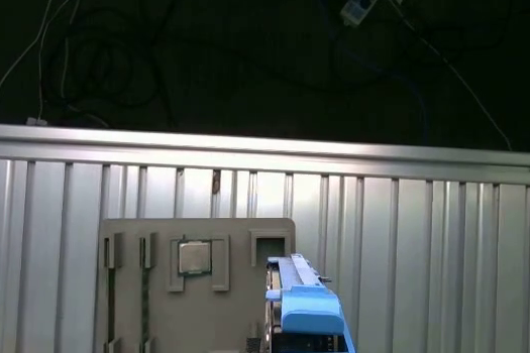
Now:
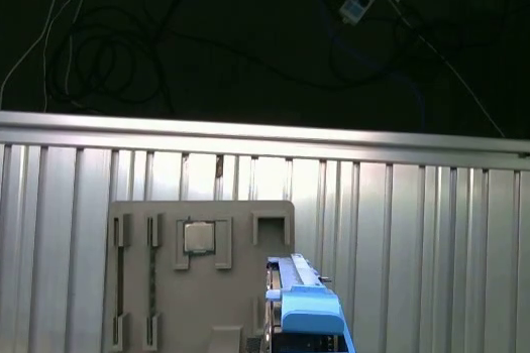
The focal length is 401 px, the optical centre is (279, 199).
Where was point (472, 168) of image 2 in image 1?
[482, 183]
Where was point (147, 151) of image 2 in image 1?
[140, 166]
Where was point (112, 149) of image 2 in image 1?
[103, 164]
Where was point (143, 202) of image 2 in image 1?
[136, 220]
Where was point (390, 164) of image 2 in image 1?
[395, 179]
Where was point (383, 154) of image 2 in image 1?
[388, 169]
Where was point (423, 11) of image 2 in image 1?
[426, 13]
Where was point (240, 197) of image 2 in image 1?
[238, 214]
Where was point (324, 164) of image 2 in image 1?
[326, 180]
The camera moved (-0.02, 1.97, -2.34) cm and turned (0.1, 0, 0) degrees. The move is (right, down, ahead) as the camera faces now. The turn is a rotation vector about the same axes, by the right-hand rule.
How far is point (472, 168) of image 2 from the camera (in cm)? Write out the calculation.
In image 1: (482, 183)
Lens distortion: small
With the camera's turn undone = (482, 183) rotated by (-0.1, 0, 0) degrees = (482, 184)
Parallax in y = 184 - 168 = 16 px
Pixels from centre = 184 - 199 = -15 px
Depth = (focal length * move down - pixels from centre * move ahead) / parallax = (401 * 1.97 - (-15) * (-2.34)) / 16 = (789.97 - 35.1) / 16 = 754.87 / 16 = 47.2 cm
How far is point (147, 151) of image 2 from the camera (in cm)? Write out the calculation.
In image 1: (140, 166)
Lens distortion: small
With the camera's turn undone = (140, 166) rotated by (-0.1, 0, 0) degrees = (140, 167)
Parallax in y = 167 - 151 = 16 px
Pixels from centre = 167 - 199 = -32 px
Depth = (focal length * move down - pixels from centre * move ahead) / parallax = (401 * 1.97 - (-32) * (-2.34)) / 16 = (789.97 - 74.88) / 16 = 715.09 / 16 = 44.7 cm
